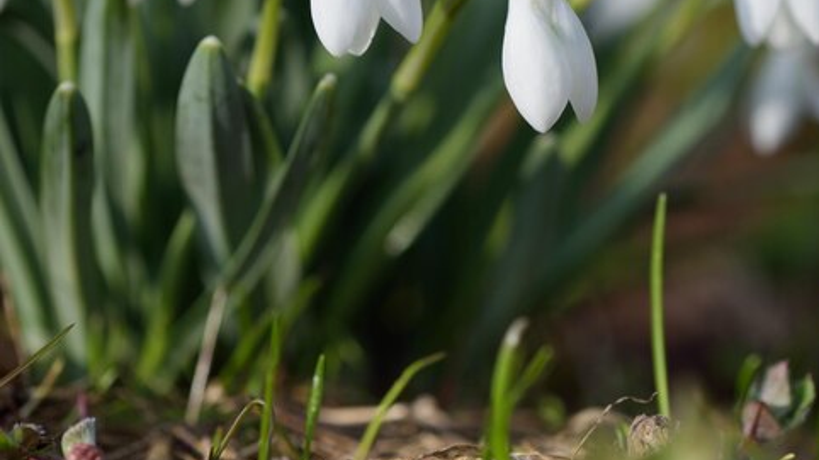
Q: camera to the green leaf @ (70, 214) distance pls
(in centimetres)
A: About 30.7 cm.
Q: From this vantage point, how far off is the spot at pixel (476, 197) in centimetres?
A: About 36.7 cm.
Q: Which of these two is further from the camera: the spot at pixel (804, 72), the spot at pixel (678, 350)?
A: The spot at pixel (678, 350).
